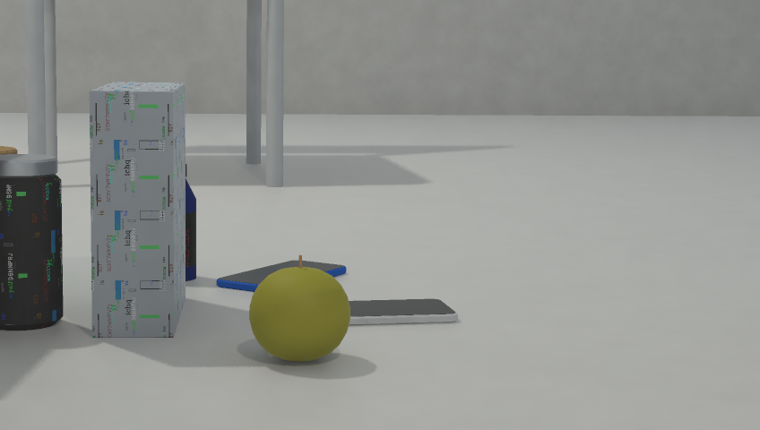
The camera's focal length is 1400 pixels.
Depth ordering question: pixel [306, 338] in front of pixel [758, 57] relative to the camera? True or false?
true
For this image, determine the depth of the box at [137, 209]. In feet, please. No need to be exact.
4 ft
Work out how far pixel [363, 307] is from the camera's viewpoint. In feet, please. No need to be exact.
4 ft
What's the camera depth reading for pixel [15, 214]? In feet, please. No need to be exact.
4 ft
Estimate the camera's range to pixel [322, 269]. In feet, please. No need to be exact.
5 ft
